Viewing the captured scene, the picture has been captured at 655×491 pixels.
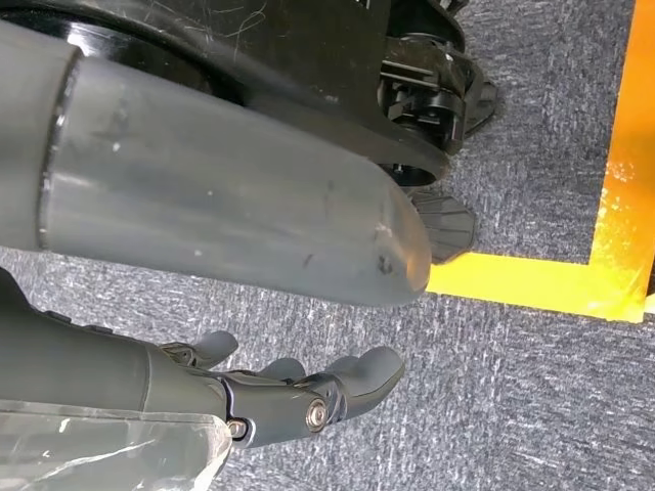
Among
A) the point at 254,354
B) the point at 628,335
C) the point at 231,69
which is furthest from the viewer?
the point at 254,354

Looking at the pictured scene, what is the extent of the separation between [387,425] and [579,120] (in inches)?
17.02

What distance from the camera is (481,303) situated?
1.869 ft

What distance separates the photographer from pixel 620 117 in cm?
53.5

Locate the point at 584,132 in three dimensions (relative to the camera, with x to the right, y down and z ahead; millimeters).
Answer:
(292, -129, 548)

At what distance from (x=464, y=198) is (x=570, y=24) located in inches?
9.39

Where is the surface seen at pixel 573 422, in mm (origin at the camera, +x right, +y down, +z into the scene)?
(261, 190, 512)

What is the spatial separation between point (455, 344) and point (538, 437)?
5.06 inches

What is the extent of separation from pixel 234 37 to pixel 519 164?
1.611ft

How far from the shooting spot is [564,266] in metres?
0.538

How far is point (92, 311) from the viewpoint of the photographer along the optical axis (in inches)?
33.37

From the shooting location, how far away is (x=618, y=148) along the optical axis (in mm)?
532

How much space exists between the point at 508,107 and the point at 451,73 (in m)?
0.400

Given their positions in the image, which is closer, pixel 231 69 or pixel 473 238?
pixel 231 69

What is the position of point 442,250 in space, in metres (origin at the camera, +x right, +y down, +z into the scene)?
(0.142, 0.006, 0.586)

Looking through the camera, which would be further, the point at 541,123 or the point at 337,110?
the point at 541,123

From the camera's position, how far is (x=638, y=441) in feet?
1.597

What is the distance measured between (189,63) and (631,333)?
1.718 feet

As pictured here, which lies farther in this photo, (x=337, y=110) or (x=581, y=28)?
(x=581, y=28)

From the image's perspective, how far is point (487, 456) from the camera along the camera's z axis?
1.773ft

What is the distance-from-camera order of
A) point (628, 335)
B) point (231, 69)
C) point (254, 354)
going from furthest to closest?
point (254, 354)
point (628, 335)
point (231, 69)

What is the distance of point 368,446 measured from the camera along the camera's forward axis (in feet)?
1.961

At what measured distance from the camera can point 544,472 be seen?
51.5 centimetres
